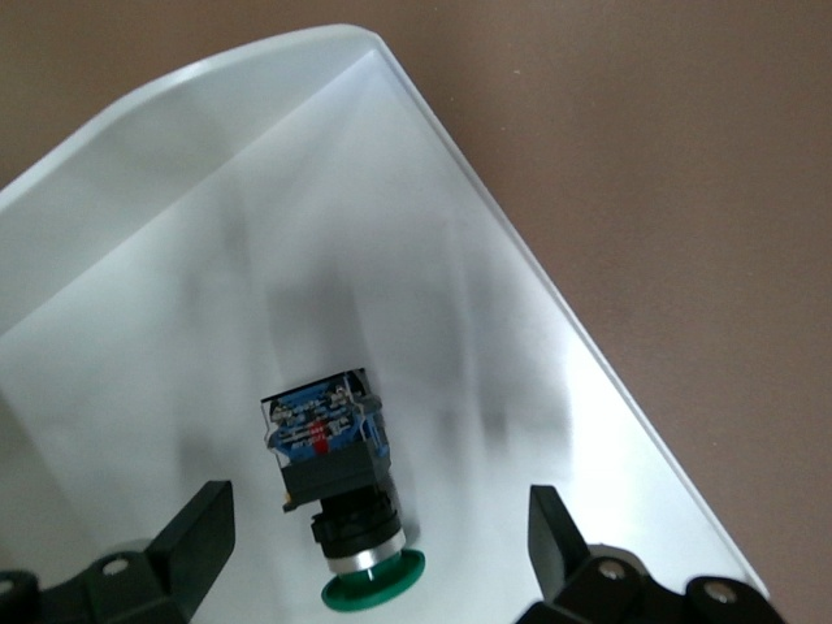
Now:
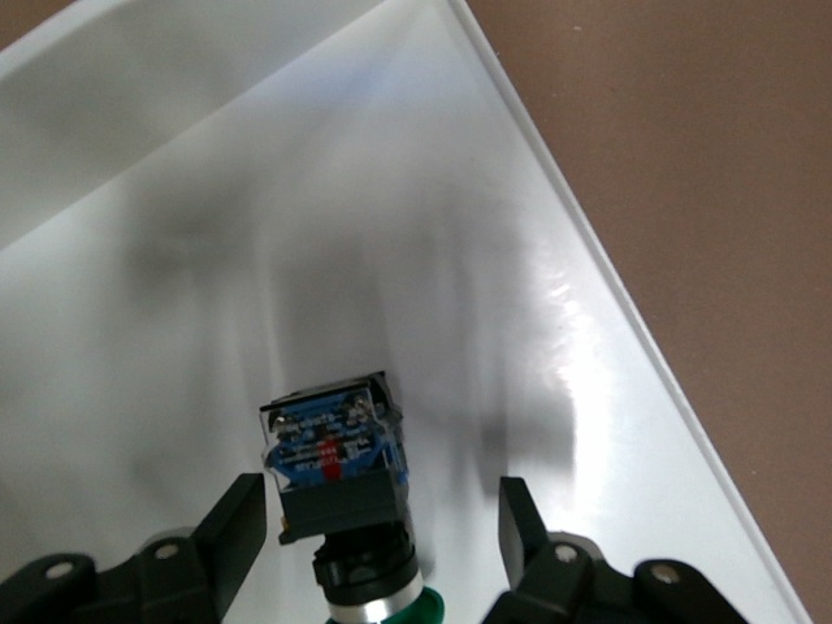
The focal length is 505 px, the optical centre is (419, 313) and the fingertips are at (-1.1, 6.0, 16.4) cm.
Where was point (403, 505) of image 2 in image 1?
[383, 473]
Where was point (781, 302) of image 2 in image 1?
[720, 288]
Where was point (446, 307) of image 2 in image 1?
[414, 316]
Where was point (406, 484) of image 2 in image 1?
[386, 457]
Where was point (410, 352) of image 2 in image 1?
[385, 352]
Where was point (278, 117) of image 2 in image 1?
[261, 174]
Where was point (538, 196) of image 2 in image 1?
[483, 221]
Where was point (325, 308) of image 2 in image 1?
[314, 324]
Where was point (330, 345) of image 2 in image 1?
[321, 353]
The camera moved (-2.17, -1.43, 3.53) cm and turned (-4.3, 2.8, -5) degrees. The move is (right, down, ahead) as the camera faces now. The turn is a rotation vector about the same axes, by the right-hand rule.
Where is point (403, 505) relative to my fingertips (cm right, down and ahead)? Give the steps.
Match in image 1: (383, 473)
Lens distortion: small
With the camera's turn undone = (383, 473) rotated by (4.3, -2.8, 5) degrees = (347, 428)
Disparity in y = 428 - 505 = -77 px
Pixels from centre = 428 - 313 = 115 px
Depth = (focal length · move down - pixels from centre · move ahead) / disparity = (505 · (-1.43) - 115 · 3.53) / (-77) = (-722.15 - 405.95) / (-77) = -1128.1 / (-77) = 14.7 cm
Right of the camera = (x - centre x) · depth / focal length = (403 - 419) · 14.7 / 505 = -0.5 cm
Down from the camera = (y - centre y) · depth / focal length = (505 - 313) · 14.7 / 505 = 5.6 cm
Offset = (right, down, depth) - fingertips = (-0.5, 5.6, 14.7) - (-1.1, 6.0, 16.4) = (0.6, -0.4, -1.7) cm
Between the fingers? yes
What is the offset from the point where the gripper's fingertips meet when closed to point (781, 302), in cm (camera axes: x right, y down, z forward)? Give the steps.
Match in image 1: (720, 288)
Lens distortion: small
With the camera's turn undone = (720, 288) rotated by (4.3, -2.8, 5) degrees = (691, 276)
Disparity in x = 691 - 781 = -90 px
Pixels from centre = 691 - 419 = 272 px
Depth = (focal length · move right - pixels from centre · move ahead) / disparity = (505 · (-2.17) - 272 · 3.53) / (-90) = (-1095.85 - 960.16) / (-90) = -2056.01 / (-90) = 22.8 cm
Right of the camera ≈ 16.6 cm
Down from the camera ≈ -0.5 cm
Offset = (right, down, depth) - fingertips = (16.6, -0.5, 22.8) - (-1.1, 6.0, 16.4) = (17.7, -6.5, 6.4) cm
Between the fingers? no
